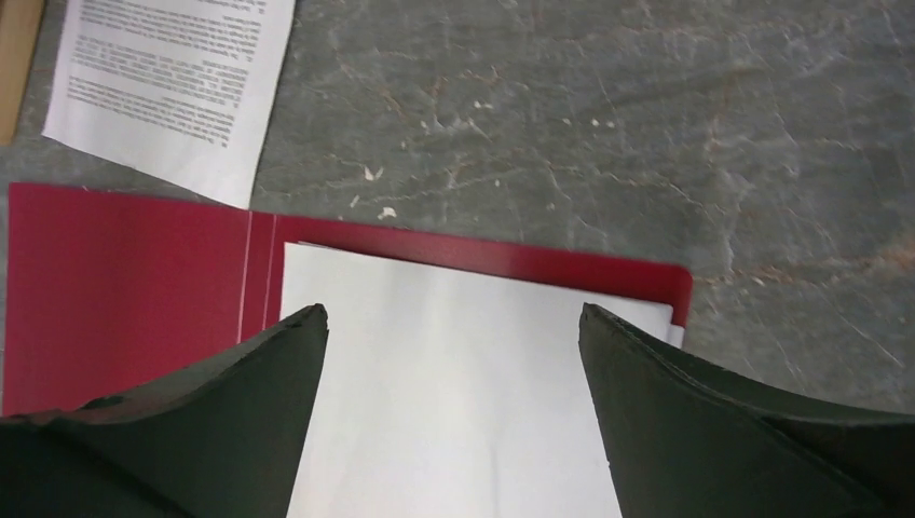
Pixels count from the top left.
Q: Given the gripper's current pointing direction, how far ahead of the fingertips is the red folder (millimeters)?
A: 115 millimetres.
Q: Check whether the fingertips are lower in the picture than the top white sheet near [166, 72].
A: Yes.
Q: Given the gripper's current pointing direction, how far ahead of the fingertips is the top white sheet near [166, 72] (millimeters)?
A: 216 millimetres.
